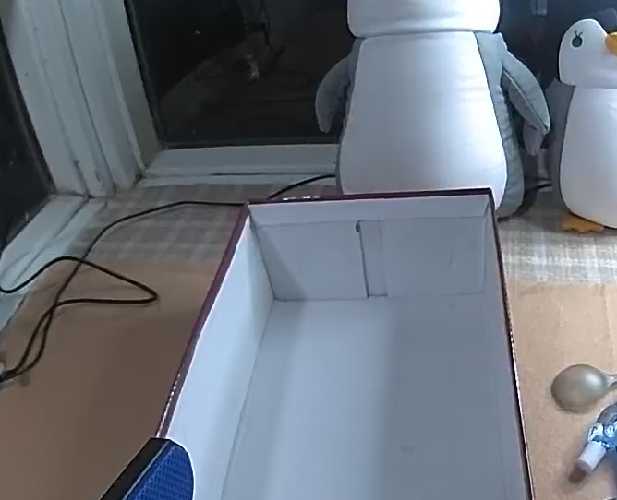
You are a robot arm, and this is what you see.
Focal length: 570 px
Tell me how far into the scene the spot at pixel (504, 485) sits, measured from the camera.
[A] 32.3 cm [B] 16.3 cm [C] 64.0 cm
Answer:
A
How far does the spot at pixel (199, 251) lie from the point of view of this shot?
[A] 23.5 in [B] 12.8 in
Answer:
A
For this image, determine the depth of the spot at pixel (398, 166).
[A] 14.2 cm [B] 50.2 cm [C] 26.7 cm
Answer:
B
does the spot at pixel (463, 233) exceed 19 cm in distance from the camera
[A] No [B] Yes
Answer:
B
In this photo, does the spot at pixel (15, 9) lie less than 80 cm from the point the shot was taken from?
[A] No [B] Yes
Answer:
B
